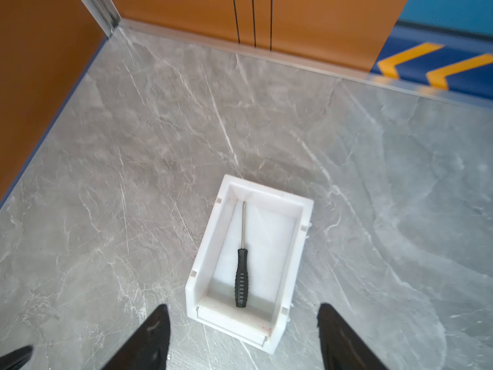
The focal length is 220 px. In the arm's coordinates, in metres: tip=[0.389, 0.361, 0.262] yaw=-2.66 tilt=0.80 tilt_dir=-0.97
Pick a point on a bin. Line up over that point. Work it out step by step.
Bin: pixel (205, 251)
Going straight down, the gripper lands at: (266, 286)
Offset right in the picture ≈ -0.075 m
Offset up in the picture ≈ 0.042 m
Picture right, in the arm's axes = (cos(yaw), sin(yaw)) = (cos(-2.66), sin(-2.66)) = (-0.886, -0.463)
Picture up, in the arm's axes = (-sin(yaw), cos(yaw)) = (0.463, -0.886)
Move = offset right * picture right + offset up * picture up = -0.075 * (-0.886, -0.463) + 0.042 * (0.463, -0.886) = (0.086, -0.002) m
Goal = tip + move = (0.389, 0.361) + (0.086, -0.002) = (0.475, 0.359) m
Length of the move = sqrt(0.086^2 + (-0.002)^2) = 0.086 m
Lined up already (within 0.02 m)? 0.086 >= 0.02, so no
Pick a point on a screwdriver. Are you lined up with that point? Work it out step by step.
Screwdriver: pixel (241, 281)
Going straight down, the gripper lands at: (266, 286)
Offset right in the picture ≈ -0.035 m
Offset up in the picture ≈ 0.006 m
Picture right, in the arm's axes = (cos(yaw), sin(yaw)) = (cos(-2.66), sin(-2.66)) = (-0.886, -0.463)
Picture up, in the arm's axes = (-sin(yaw), cos(yaw)) = (0.463, -0.886)
Move = offset right * picture right + offset up * picture up = -0.035 * (-0.886, -0.463) + 0.006 * (0.463, -0.886) = (0.034, 0.011) m
Goal = tip + move = (0.389, 0.361) + (0.034, 0.011) = (0.423, 0.372) m
Length of the move = sqrt(0.034^2 + 0.011^2) = 0.036 m
Lined up (within 0.02 m)? 0.036 >= 0.02, so no
